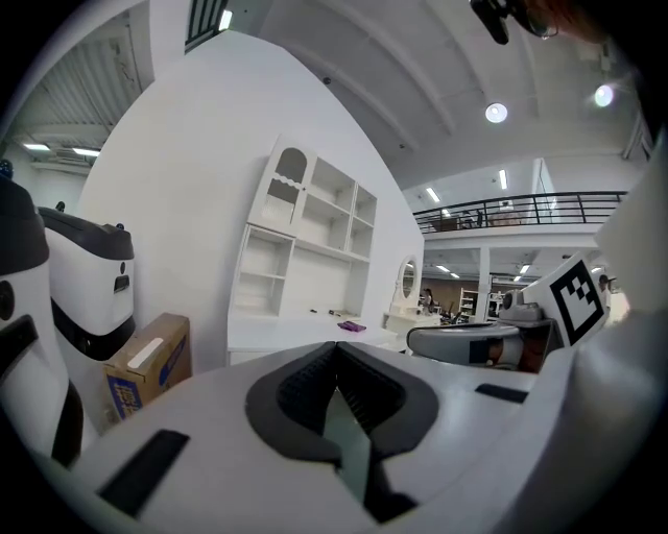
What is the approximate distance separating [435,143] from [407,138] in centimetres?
92.7

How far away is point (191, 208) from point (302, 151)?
0.789 m

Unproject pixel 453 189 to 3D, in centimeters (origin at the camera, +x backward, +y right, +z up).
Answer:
(-465.9, 438.1, 288.6)

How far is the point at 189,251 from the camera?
29.11 inches

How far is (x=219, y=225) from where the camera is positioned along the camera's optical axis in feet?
2.767

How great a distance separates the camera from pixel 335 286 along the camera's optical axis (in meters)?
1.413

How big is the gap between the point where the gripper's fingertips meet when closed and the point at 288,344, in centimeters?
56.0

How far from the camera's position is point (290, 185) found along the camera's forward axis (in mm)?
868

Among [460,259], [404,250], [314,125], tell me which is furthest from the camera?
[460,259]

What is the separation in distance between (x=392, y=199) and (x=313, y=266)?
1486 millimetres

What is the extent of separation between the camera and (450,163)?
3.686 meters

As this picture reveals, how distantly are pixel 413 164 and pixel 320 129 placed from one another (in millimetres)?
4669

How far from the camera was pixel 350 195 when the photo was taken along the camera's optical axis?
1.228 m

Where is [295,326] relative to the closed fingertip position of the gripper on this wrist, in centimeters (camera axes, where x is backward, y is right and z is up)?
(-69.9, -21.7, -27.0)

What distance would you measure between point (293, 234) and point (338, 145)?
47.48 inches

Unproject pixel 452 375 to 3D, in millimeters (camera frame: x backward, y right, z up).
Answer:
(-55, 56, -52)

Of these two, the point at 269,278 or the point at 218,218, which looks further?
the point at 269,278

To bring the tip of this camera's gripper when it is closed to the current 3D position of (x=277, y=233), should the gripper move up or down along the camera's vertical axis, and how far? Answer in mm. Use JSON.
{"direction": "up", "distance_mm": 248}

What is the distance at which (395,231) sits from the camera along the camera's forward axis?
1.976 meters

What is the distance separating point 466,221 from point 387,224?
150.73 inches

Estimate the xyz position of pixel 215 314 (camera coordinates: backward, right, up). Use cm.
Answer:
(-83.5, -75.0, -29.8)

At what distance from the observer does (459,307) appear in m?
6.622

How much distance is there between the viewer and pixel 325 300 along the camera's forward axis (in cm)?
134.7

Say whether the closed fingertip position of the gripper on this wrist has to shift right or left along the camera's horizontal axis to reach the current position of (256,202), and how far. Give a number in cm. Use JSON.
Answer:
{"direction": "left", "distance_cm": 42.8}

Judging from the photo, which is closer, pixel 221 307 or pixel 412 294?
pixel 221 307

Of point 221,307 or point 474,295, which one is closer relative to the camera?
point 221,307

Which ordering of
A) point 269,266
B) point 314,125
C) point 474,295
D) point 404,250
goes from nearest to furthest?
1. point 269,266
2. point 314,125
3. point 404,250
4. point 474,295
